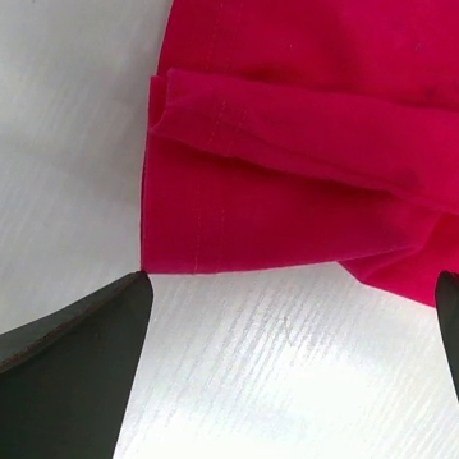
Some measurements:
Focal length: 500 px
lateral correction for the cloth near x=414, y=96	Right 4.2cm
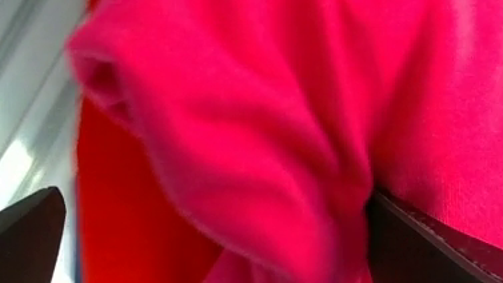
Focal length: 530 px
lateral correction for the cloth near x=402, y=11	Right 4.5cm
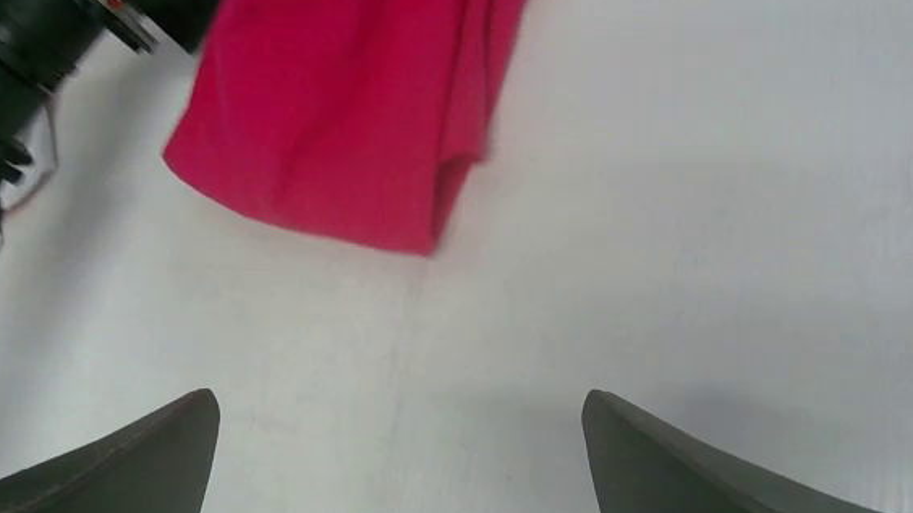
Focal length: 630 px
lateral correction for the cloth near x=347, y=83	Left 2.7cm
